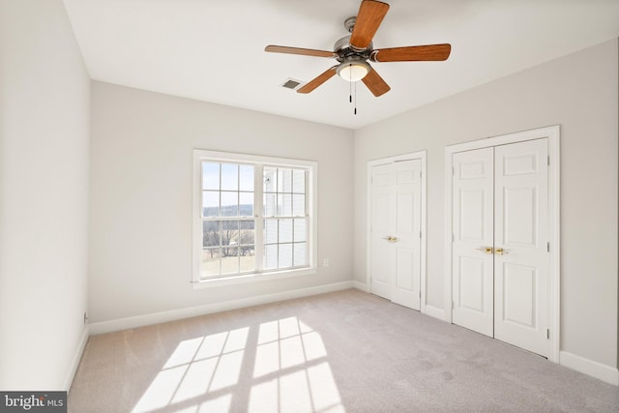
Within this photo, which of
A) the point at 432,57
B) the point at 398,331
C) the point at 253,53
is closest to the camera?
the point at 432,57

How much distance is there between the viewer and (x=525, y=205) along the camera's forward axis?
9.69 feet

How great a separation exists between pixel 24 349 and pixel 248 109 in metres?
3.49

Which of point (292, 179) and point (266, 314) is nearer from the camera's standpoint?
point (266, 314)

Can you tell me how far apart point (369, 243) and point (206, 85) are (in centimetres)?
335

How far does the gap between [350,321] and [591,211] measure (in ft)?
8.64

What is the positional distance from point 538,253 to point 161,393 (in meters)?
3.57

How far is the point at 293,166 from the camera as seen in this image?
4.61 meters

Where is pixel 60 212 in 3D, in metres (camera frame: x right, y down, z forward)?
(-1.72, 0.04, 2.02)

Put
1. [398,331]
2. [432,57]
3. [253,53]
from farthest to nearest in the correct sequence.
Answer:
[398,331] → [253,53] → [432,57]

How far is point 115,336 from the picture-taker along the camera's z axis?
3166 millimetres

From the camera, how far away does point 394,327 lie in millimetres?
3477

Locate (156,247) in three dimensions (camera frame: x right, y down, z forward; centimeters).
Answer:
(-186, 49, 353)

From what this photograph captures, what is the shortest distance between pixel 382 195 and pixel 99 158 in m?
3.80

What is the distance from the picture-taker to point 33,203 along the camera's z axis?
1.50 m

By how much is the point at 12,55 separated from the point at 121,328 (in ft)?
9.92

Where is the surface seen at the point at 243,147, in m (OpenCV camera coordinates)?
(-0.94, -0.84, 4.12)

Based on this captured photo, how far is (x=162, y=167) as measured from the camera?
357 cm

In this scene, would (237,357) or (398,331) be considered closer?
(237,357)

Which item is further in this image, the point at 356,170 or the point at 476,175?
the point at 356,170

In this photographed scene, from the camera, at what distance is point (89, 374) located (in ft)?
7.98

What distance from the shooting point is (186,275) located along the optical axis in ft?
12.2

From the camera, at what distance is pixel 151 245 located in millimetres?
3502
